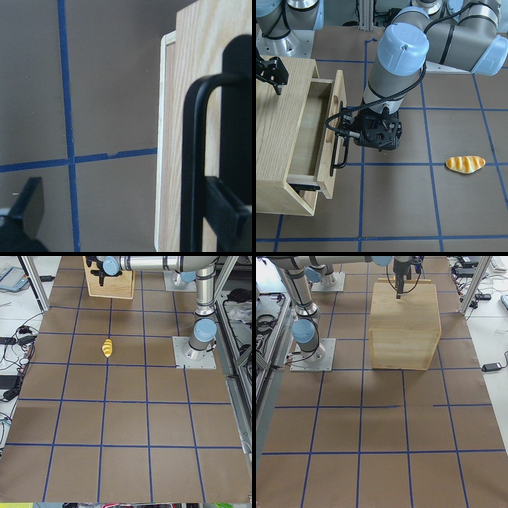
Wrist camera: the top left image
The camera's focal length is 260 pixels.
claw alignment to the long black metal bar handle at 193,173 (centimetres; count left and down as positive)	(-3.6, -1.7)
